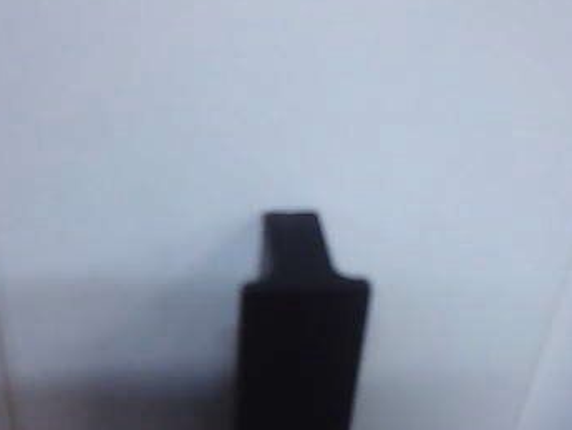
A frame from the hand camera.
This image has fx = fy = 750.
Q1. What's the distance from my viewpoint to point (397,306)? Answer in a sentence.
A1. The distance from the camera to point (397,306) is 0.093m.

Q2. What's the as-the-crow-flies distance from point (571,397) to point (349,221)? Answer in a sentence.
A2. The distance from point (571,397) to point (349,221) is 0.055m.

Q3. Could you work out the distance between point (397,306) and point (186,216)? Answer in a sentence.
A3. Measured in 3D, the distance from point (397,306) to point (186,216) is 0.029m.

